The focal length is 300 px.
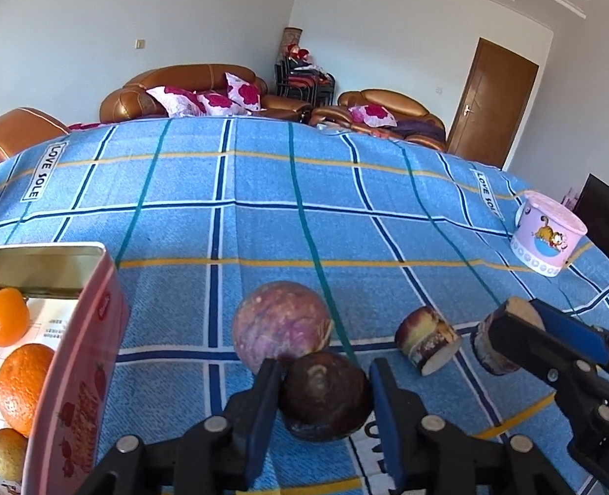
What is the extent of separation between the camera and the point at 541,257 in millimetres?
293

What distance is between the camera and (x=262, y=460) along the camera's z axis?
2.76 inches

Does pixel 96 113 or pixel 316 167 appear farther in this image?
pixel 96 113

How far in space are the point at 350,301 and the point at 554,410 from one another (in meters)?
0.175

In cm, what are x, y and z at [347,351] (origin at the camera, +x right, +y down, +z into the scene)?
(2.5, 6.0, 16.7)

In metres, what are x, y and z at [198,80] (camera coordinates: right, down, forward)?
(-0.969, -1.549, 2.335)

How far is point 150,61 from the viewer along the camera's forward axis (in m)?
2.022

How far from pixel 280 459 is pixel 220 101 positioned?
259.9 centimetres

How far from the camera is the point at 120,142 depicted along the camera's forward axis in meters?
0.296

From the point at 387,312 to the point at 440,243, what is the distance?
0.440ft

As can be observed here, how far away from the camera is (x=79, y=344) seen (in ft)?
0.325

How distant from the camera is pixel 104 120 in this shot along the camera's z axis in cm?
177.3

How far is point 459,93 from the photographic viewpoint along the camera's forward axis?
3.235 m

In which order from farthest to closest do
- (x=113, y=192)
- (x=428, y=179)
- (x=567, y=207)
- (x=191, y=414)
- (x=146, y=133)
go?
(x=567, y=207)
(x=428, y=179)
(x=146, y=133)
(x=113, y=192)
(x=191, y=414)

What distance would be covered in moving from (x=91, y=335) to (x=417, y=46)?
4346 millimetres

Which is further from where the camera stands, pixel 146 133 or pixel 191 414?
pixel 146 133

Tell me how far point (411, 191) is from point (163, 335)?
317 mm

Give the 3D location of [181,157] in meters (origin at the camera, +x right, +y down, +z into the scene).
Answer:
(-0.134, -0.102, 0.300)

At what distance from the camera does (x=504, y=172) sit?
46.4cm

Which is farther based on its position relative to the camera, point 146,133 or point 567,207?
point 567,207

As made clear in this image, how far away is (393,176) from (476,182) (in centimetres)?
16.4

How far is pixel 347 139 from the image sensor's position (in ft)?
1.244

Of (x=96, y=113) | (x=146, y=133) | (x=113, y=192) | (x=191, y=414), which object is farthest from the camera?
(x=96, y=113)
